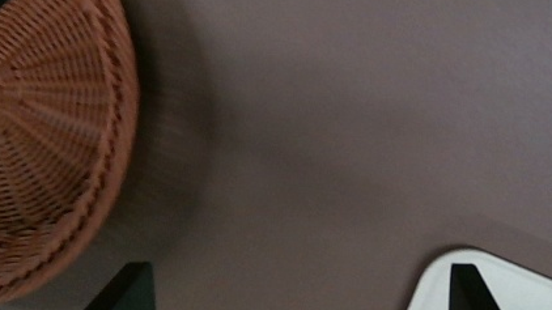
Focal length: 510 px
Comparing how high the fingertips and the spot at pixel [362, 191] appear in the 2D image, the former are lower.
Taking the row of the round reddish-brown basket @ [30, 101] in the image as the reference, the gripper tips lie below it.
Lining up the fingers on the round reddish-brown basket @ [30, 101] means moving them 0.208 m left and 0.024 m up.
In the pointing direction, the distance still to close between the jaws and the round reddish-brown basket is 0.201 m.
